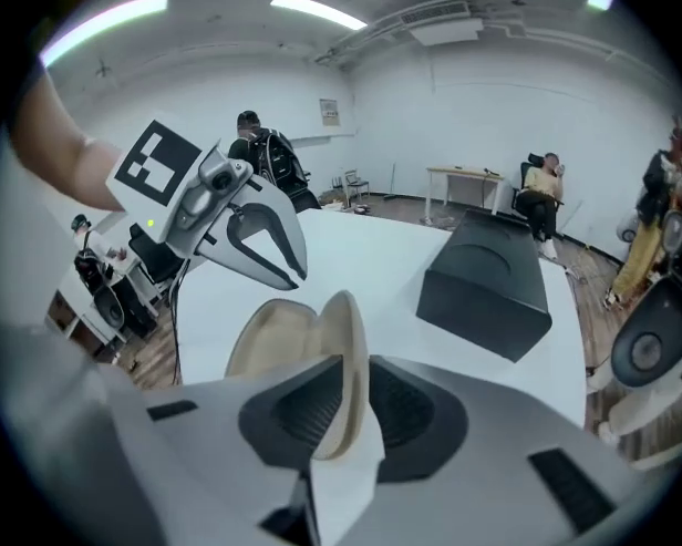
viewer distance to the spot at column 456, row 137 (m): 1.86
the spot at column 456, row 137 to the spot at column 411, row 160 dist (m): 0.92
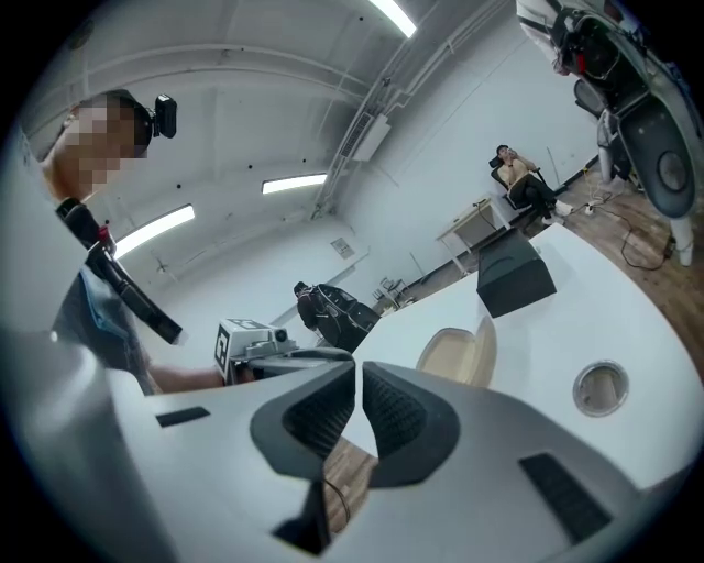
viewer distance to the spot at column 222, row 263 (m): 2.49
the spot at column 257, row 372 to the spot at column 428, row 224 dist (m): 3.62
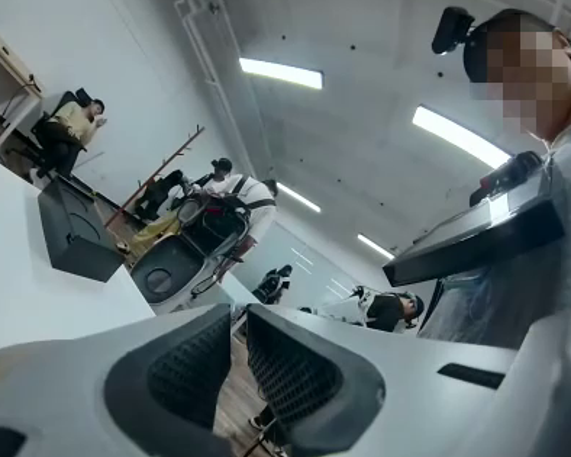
viewer distance to the spot at column 218, row 73 (m): 2.85
the spot at column 87, row 274 to the spot at column 300, row 209 dist (m): 5.48
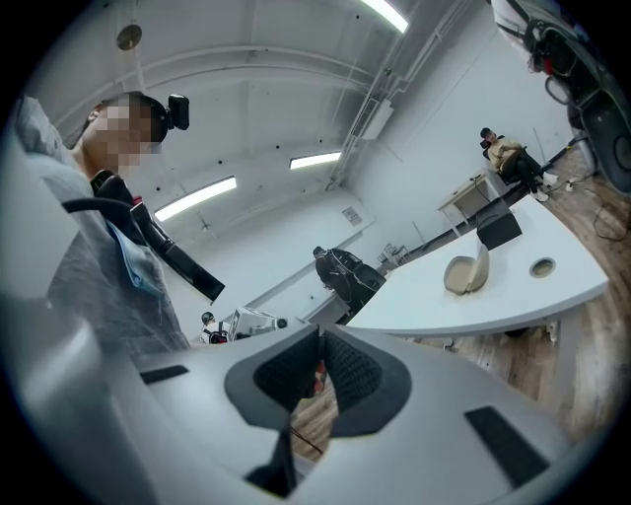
viewer distance to the spot at column 294, row 275 (m): 3.03
the spot at column 347, row 179 to the spot at column 294, row 275 dist (m): 3.33
